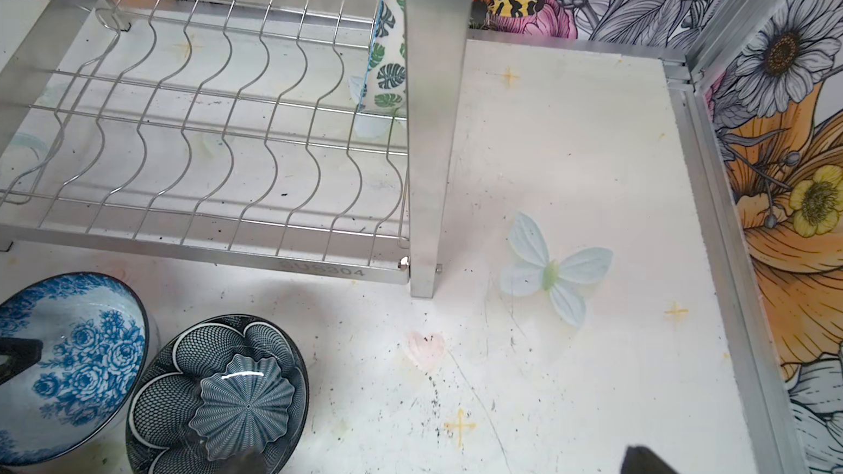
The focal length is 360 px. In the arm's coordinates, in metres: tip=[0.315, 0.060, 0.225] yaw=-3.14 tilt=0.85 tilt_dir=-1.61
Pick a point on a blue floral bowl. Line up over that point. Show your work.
Blue floral bowl: at (79, 312)
Where the gripper would land: (426, 435)
Gap right in the image ≈ -0.278 m
Gap up in the image ≈ 0.086 m
Image right, in the arm's axes = (cos(yaw), sin(yaw)) = (cos(-3.14), sin(-3.14)) = (-1.000, -0.002)
Image up, in the arm's axes = (-sin(yaw), cos(yaw)) = (0.002, -1.000)
Move = gap right * image right + gap up * image up = -0.278 * (-1.000, -0.002) + 0.086 * (0.002, -1.000) = (0.278, -0.085) m
Target = tip + move = (0.315, 0.060) + (0.278, -0.085) = (0.593, -0.025) m
Length of the move = sqrt(0.278^2 + (-0.085)^2) = 0.291 m
Lined up to begin with (within 0.02 m)? 0.291 >= 0.02, so no
